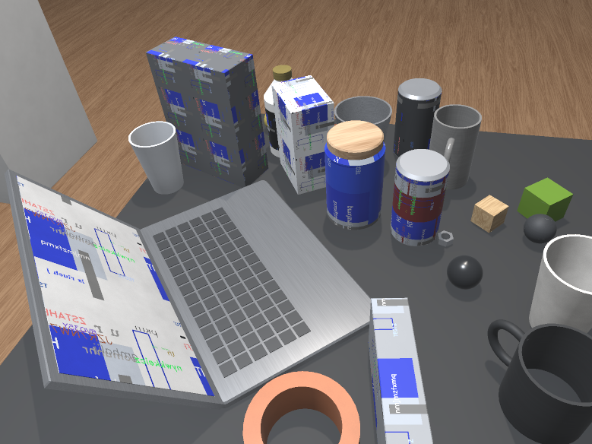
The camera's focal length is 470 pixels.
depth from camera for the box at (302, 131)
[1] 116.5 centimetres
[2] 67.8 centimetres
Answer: 2
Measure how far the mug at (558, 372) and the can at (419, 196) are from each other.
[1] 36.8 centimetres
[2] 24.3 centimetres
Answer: 2
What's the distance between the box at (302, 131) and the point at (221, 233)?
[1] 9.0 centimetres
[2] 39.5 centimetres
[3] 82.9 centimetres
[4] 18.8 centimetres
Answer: 4
